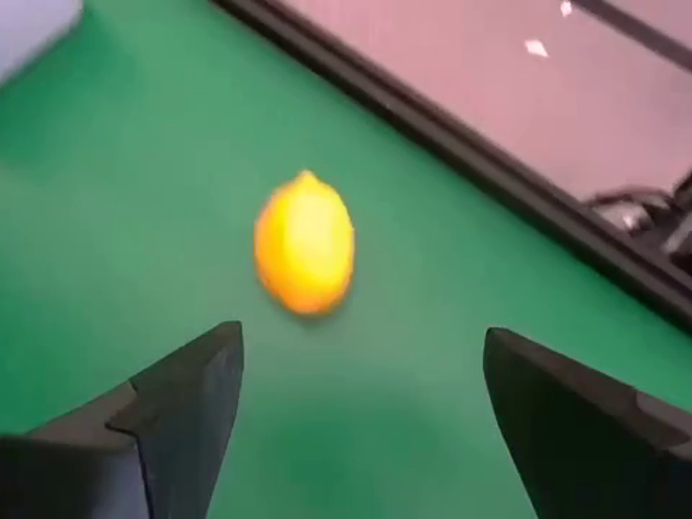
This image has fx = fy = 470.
1. check: width of the yellow lemon < 1 in? Yes or no?
No.
2. What is the true length of the yellow lemon, not its size in pixels? Measure in inches. A rough figure will do.
3
